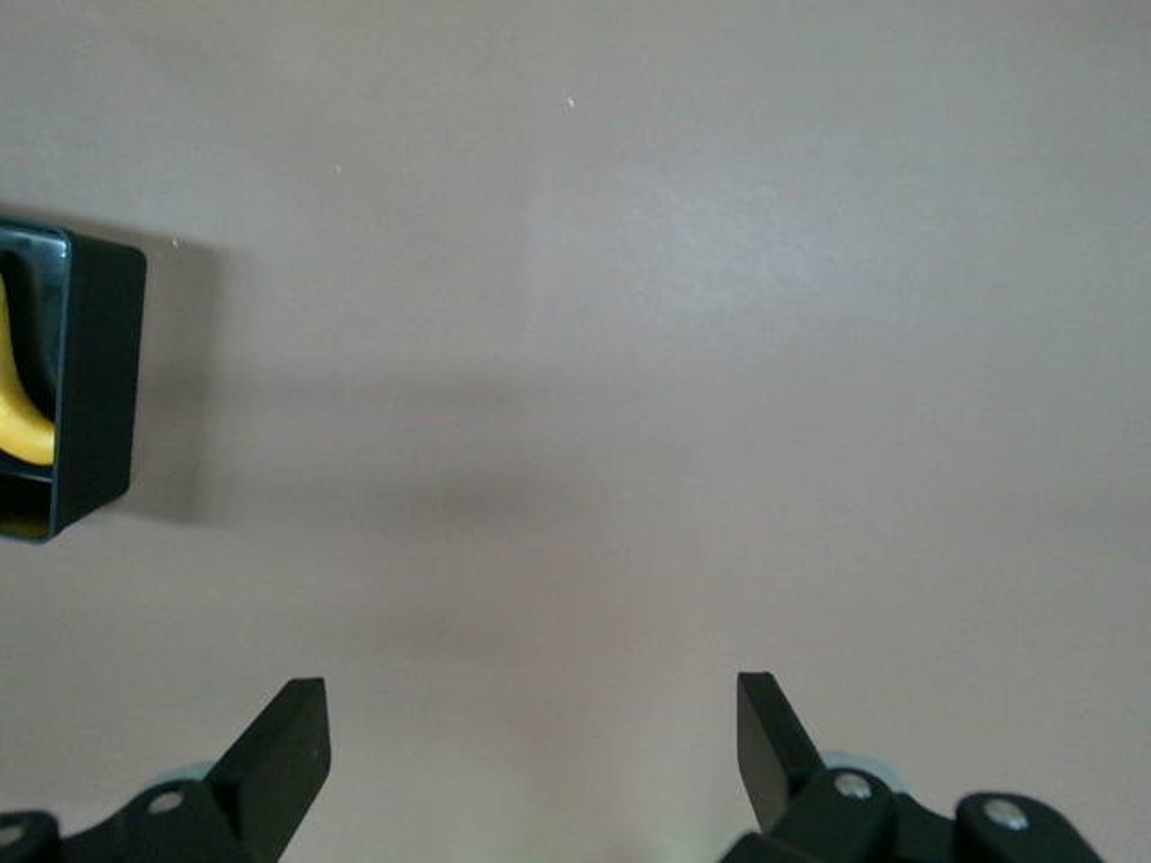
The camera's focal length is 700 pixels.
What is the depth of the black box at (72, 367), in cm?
54.1
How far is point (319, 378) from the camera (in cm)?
60.4
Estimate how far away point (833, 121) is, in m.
0.553
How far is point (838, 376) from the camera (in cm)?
59.0
